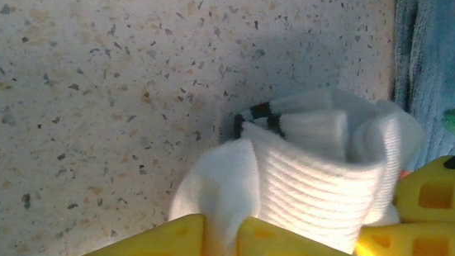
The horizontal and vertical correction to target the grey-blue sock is 13.0 centimetres right and 0.5 centimetres up.
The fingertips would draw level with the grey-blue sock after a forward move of 11.8 centimetres.
